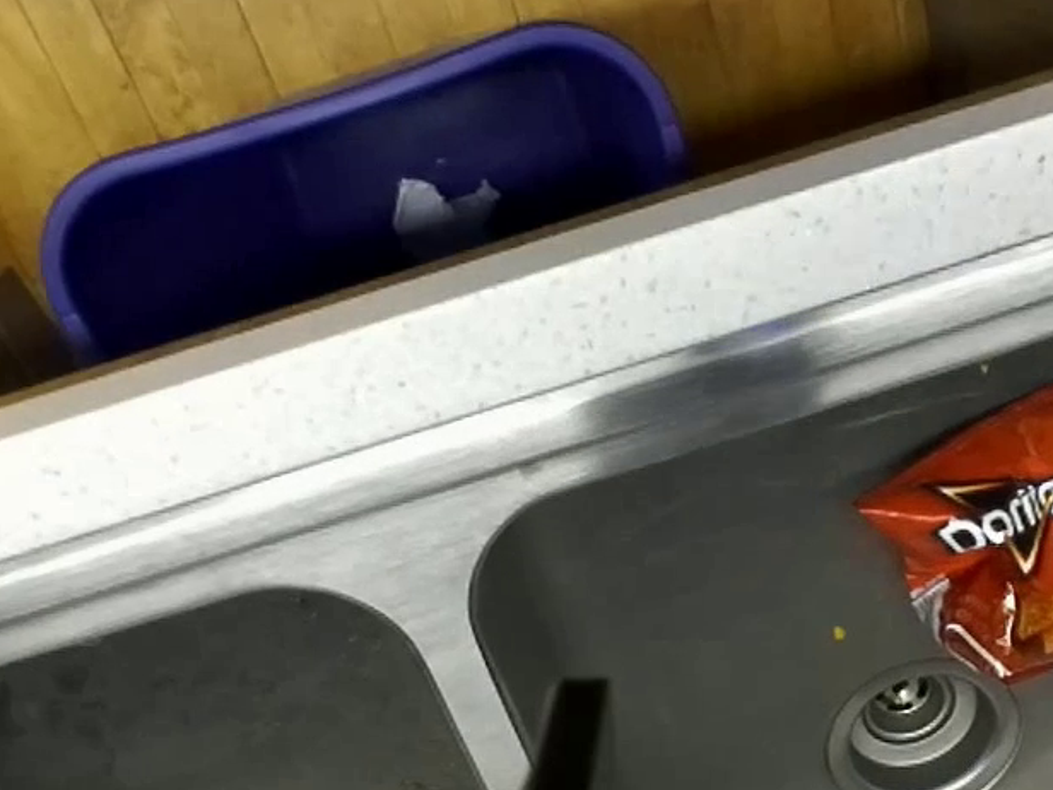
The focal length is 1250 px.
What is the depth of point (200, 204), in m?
0.846
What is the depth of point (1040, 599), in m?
0.601
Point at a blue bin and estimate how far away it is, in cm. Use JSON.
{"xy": [294, 216], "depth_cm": 99.3}
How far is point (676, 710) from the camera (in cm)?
67.1
